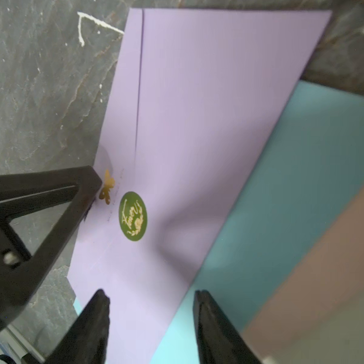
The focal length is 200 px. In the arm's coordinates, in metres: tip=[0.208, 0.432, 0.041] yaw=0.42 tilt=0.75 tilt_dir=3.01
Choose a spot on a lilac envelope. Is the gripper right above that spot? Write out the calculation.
Lilac envelope: at (204, 110)
Where the gripper would land: (187, 272)
Offset right in the image ~ 0.009 m
Offset up in the image ~ 0.084 m
Image right, in the arm's axes = (cos(yaw), sin(yaw)) = (cos(0.42), sin(0.42)) = (0.913, 0.408)
Image up, in the arm's axes = (-sin(yaw), cos(yaw)) = (-0.408, 0.913)
Move = offset right * image right + offset up * image up = 0.009 * (0.913, 0.408) + 0.084 * (-0.408, 0.913) = (-0.026, 0.080) m
Goal = tip + move = (0.208, 0.432) + (-0.026, 0.080) = (0.182, 0.512) m
Length of the move = sqrt((-0.026)**2 + 0.080**2) = 0.084 m
Lined up (within 0.02 m)? 0.084 >= 0.02, so no
